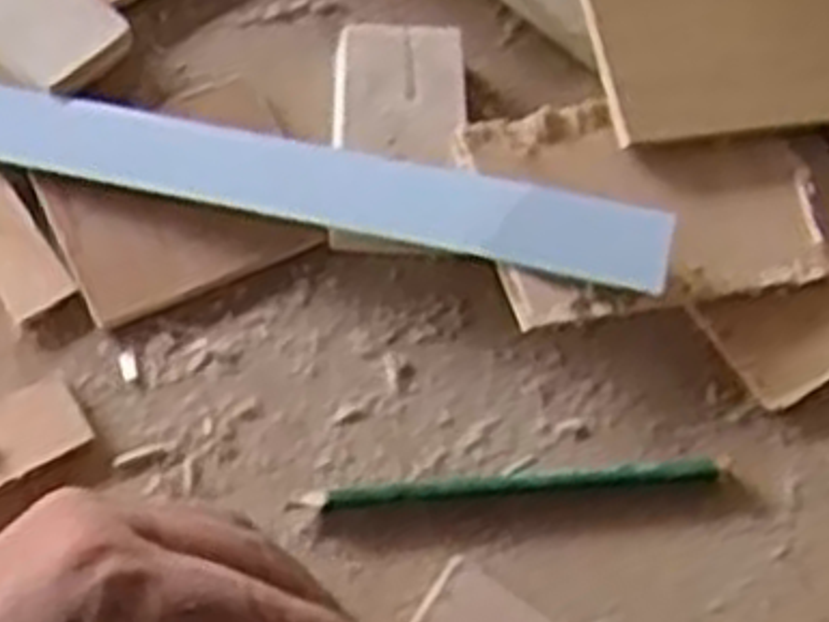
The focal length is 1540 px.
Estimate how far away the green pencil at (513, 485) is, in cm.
42.2
